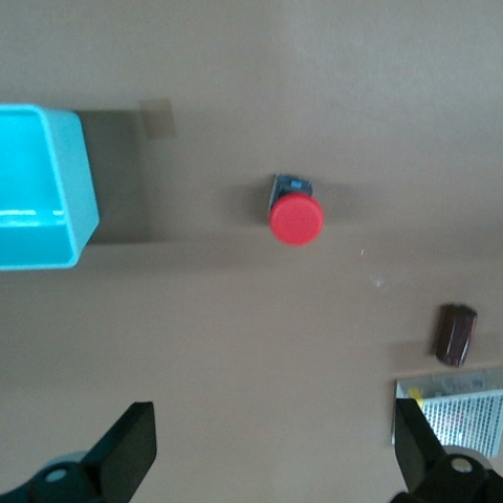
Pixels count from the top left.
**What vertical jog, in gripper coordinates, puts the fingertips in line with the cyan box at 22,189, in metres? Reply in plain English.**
The up/down move of the end effector in its own frame that lines it up with the cyan box at 22,189 is 0.102 m up.

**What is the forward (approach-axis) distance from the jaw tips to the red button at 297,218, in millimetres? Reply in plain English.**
Moving straight along its axis, the tool tip reaches the level of the red button at 297,218 after 129 mm.

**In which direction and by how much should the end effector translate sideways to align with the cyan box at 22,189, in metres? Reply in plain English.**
Compared with the fingertips, the cyan box at 22,189 sits off to the side by 0.218 m to the left.

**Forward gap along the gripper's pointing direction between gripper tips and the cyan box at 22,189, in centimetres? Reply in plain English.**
The axial distance from the jaws to the cyan box at 22,189 is 17.2 cm.

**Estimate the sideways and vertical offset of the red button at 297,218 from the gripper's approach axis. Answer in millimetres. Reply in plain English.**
To center the red button at 297,218 on the tool axis, the gripper moves 6 mm to the right and 78 mm up.

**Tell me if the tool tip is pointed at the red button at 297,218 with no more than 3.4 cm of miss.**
No

